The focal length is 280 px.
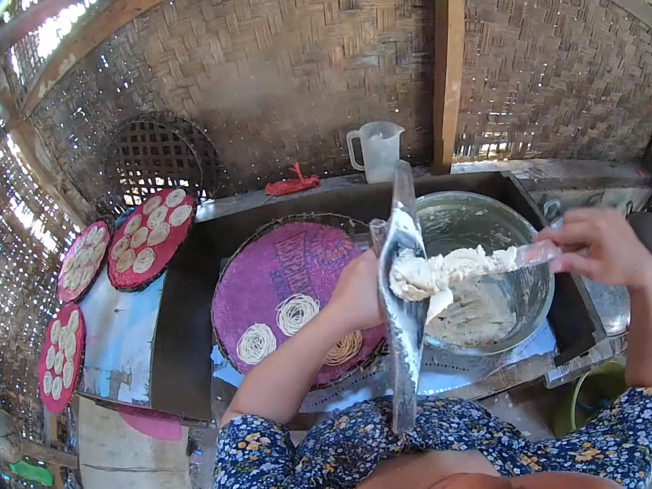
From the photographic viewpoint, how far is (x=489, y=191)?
72.9 centimetres

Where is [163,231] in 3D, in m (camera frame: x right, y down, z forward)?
(-0.438, -0.035, 0.666)

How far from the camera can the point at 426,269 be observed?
24.3 centimetres

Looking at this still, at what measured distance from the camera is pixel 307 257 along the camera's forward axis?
0.585m

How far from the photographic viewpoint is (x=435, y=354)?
1.939 ft

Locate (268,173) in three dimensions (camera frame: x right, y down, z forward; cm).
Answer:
(-19.3, -23.1, 89.1)

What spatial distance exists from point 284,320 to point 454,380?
16.10 inches

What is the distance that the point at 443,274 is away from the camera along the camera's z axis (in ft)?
0.780

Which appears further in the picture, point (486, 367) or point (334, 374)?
point (486, 367)

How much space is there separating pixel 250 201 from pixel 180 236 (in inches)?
12.66

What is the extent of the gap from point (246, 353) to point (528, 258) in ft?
1.538

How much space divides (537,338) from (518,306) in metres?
0.104

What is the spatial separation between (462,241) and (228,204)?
0.767 m

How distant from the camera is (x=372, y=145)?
0.784 m

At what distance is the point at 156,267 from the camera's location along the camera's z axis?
600 millimetres

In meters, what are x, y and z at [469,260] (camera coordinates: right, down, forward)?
(0.134, 0.015, 0.240)

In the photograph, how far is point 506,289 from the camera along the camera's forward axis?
64.1 centimetres

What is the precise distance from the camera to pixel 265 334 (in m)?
0.494

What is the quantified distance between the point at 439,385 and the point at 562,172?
0.859 metres
